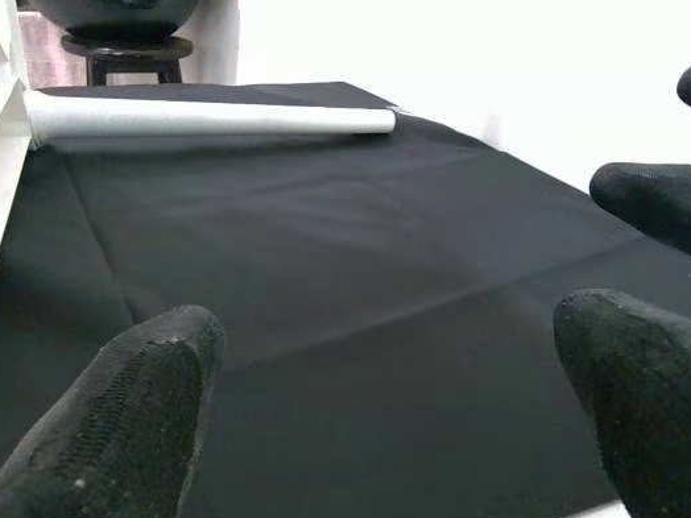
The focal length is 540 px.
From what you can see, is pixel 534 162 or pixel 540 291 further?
pixel 534 162

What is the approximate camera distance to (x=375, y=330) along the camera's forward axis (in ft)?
1.273

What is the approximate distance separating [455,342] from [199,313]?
12.32 inches

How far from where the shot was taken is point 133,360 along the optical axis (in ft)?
0.243

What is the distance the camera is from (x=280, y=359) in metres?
0.347

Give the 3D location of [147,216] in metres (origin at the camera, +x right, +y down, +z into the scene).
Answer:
(-0.183, -0.039, 0.496)

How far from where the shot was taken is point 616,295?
0.091m

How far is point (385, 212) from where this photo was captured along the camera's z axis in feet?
1.898

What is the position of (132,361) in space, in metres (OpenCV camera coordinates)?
(-0.029, 0.014, 0.074)

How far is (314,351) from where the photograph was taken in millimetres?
359

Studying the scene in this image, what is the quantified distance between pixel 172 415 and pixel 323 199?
524 mm

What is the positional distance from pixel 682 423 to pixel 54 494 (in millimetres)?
74

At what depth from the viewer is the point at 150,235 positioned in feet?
1.540

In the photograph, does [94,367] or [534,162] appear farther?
[534,162]

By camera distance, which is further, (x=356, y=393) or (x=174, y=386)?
(x=356, y=393)

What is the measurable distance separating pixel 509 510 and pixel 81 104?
538 mm

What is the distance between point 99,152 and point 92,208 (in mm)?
147

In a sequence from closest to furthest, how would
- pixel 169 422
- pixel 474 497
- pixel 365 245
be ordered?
1. pixel 169 422
2. pixel 474 497
3. pixel 365 245

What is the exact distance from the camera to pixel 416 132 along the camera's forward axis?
2.713 ft

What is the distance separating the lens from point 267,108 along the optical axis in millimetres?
693

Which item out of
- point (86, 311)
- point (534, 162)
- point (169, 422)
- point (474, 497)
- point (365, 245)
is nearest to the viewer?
point (169, 422)

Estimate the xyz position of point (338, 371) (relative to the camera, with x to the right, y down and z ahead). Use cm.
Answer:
(-0.5, 7.2, 34.3)
